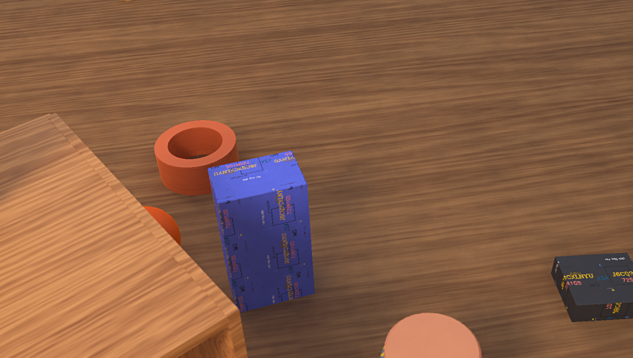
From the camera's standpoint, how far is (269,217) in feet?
2.219

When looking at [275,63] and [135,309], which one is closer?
[135,309]

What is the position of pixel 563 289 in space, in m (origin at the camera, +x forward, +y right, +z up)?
(0.734, 0.270, -0.121)

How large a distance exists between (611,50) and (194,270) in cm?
100.0

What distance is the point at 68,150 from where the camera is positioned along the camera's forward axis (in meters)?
0.529

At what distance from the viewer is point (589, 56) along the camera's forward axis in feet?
3.811

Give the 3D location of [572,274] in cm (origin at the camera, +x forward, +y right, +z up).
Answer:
(73.3, 28.0, -10.4)

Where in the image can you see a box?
(595, 286)

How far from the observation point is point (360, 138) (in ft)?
3.283

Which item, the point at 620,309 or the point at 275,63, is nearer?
the point at 620,309

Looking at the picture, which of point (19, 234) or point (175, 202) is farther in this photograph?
point (175, 202)

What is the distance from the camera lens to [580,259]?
749mm

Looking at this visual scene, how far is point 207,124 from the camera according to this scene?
962mm

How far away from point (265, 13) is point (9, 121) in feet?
1.757

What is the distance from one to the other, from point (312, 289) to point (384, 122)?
36.0 cm

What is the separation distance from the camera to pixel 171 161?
89.6 cm

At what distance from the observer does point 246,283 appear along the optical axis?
2.373 ft

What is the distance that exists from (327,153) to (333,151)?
10mm
